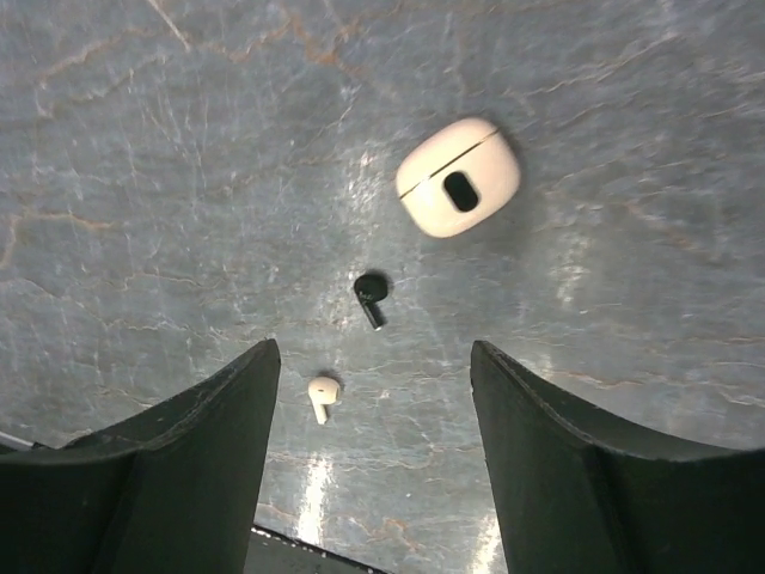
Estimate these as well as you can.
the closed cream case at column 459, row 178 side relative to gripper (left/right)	Right.
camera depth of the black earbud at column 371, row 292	0.25 metres.
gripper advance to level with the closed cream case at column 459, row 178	0.09 metres.
